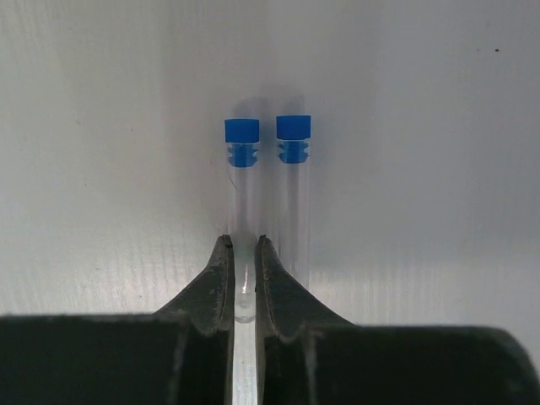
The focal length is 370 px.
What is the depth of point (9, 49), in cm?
13.5
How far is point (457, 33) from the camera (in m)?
0.129
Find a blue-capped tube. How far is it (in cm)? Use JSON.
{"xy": [241, 128], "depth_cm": 13.0}
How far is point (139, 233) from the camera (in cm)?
15.3
